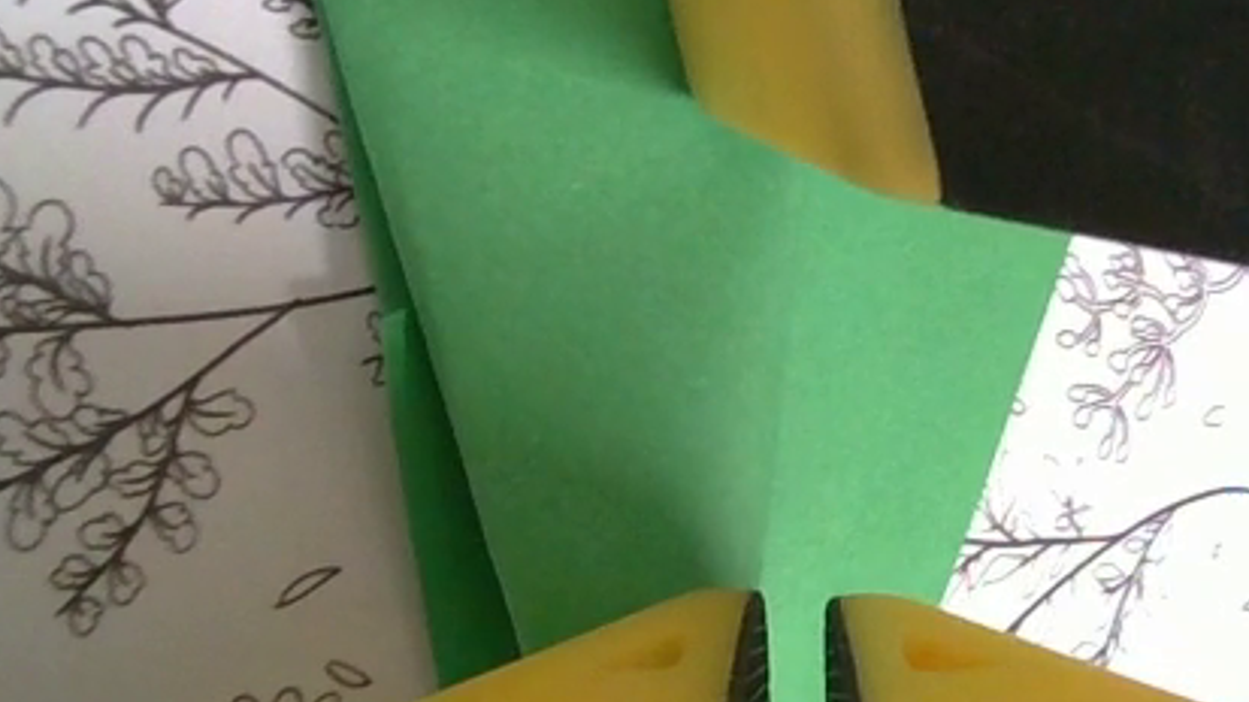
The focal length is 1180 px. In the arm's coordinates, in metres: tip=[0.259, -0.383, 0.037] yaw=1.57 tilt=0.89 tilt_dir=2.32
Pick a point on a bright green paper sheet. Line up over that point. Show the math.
Bright green paper sheet: pixel (727, 370)
Spot straight below the gripper: (661, 609)
Error right in the picture ≈ 0.007 m
Error up in the picture ≈ 0.021 m
Picture right, in the arm's axes = (cos(yaw), sin(yaw)) = (cos(1.57), sin(1.57)) = (0.001, 1.000)
Picture up, in the arm's axes = (-sin(yaw), cos(yaw)) = (-1.000, 0.001)
Move = error right · picture right + error up · picture up = 0.007 · (0.001, 1.000) + 0.021 · (-1.000, 0.001) = (-0.021, 0.007) m
Goal = tip + move = (0.259, -0.383) + (-0.021, 0.007) = (0.238, -0.376) m
Distance to move = √((-0.021)² + 0.007²) = 0.022 m
Already lined up (within 0.02 m)? 0.022 ≥ 0.02, so no
